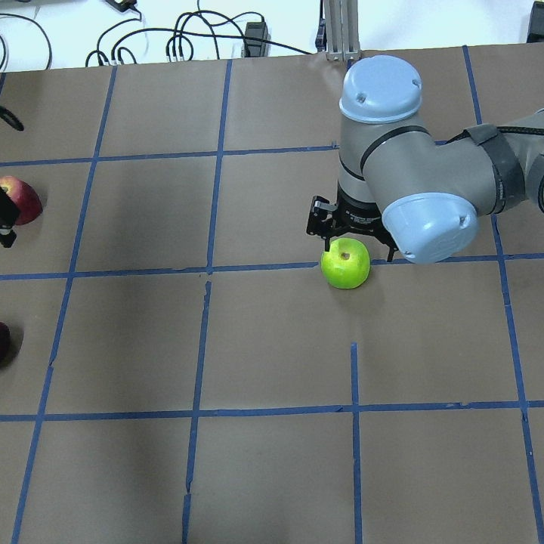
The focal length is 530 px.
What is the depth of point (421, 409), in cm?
77.6
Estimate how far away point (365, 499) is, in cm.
73.2
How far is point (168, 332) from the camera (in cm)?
85.4
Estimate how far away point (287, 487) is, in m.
0.744
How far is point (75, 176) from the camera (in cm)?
99.1
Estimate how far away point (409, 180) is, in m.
0.465
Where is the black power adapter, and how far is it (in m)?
(540, 23), 1.157 m
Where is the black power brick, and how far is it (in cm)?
(253, 48), 116.8 cm
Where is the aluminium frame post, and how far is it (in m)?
(342, 41), 1.026 m
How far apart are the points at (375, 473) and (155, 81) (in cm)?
87.1
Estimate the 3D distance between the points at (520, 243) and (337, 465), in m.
0.462
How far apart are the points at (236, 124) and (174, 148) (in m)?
0.125
